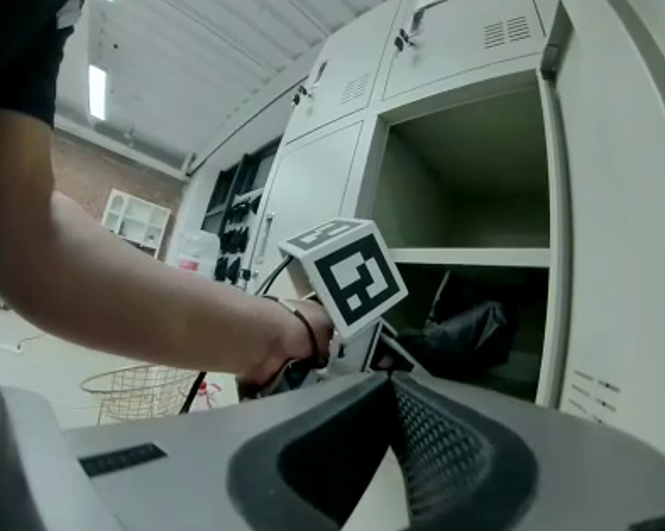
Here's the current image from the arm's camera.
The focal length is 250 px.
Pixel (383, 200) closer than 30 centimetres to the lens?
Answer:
No.
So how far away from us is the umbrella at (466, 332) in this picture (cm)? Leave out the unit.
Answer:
23.9
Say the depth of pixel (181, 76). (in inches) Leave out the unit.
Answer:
88.2
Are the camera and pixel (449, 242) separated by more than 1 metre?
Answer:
No.
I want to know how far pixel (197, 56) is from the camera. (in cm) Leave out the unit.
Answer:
194.3
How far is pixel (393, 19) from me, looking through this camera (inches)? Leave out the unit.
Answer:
16.5
